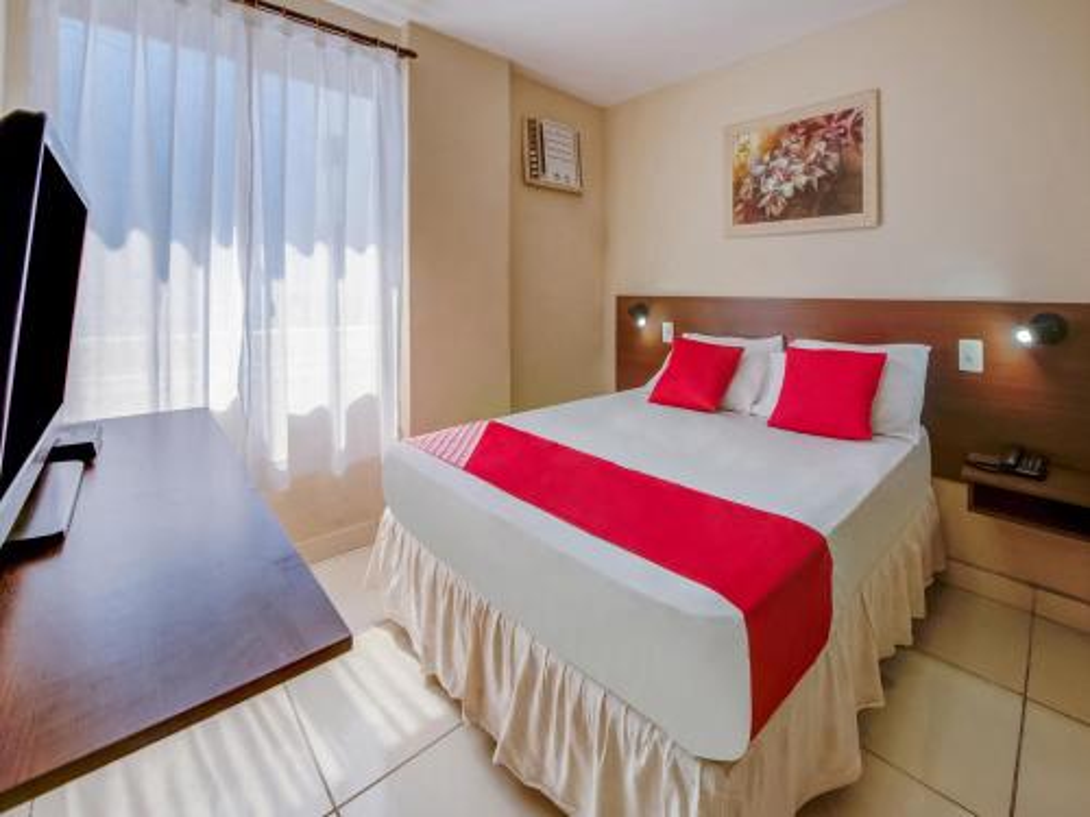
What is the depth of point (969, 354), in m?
2.230
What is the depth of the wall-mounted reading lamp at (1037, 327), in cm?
199.9
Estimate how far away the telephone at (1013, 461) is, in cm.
204.8
